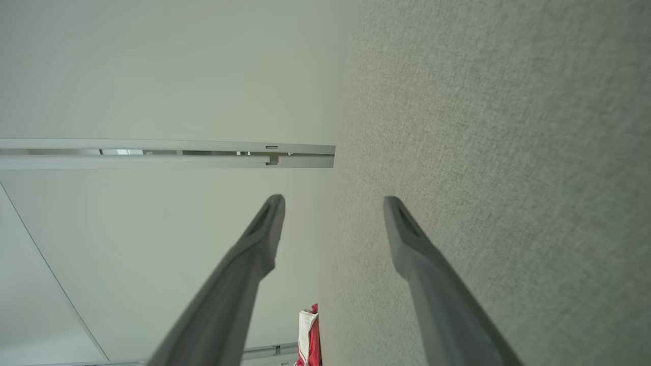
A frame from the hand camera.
Question: Checking: how far is the spot at x=502, y=221 from my camera right now? [centimeters]
Answer: around 12.0 centimetres

Question: Checking: how far is the spot at x=327, y=293 from my camera right now? [centimeters]
Answer: around 47.1 centimetres

Question: Checking: how far is the spot at x=309, y=38 from my camera right now? [centimeters]
Answer: around 62.9 centimetres

Question: Checking: how far is the spot at x=494, y=59 from my camera right now? [centimeters]
Answer: around 12.1 centimetres

Question: Checking: how far is the spot at x=364, y=70 from my camera right now? [centimeters]
Answer: around 28.2 centimetres

Question: Checking: how far is the spot at x=315, y=21 from my camera right now? [centimeters]
Answer: around 61.3 centimetres

Question: Would the spot at x=436, y=186 be more than 20 centimetres from the camera in this shot?
Answer: no

Question: Estimate the true distance between the spot at x=364, y=70 and the spot at x=309, y=38. [centimeters]
Answer: around 42.8 centimetres

